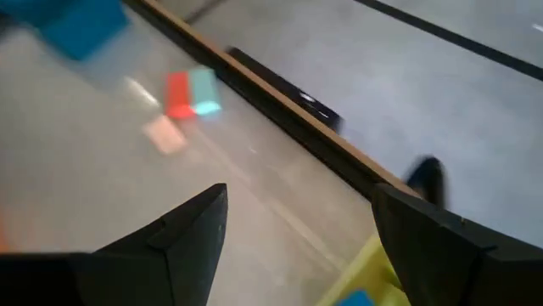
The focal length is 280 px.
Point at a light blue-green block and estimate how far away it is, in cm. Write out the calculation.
Pixel: (206, 102)
Edge pixels: (191, 92), (217, 88)
Size in pixels = sqrt((217 - 191)**2 + (92 - 88)**2) = 26 px
Actual size ~ 3.3 cm
Distance from the camera = focal length * actual size / size in pixels = 280 * 3.3 / 26 = 35.5 cm
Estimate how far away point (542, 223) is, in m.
0.963
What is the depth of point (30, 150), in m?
0.359
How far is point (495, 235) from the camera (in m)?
0.065
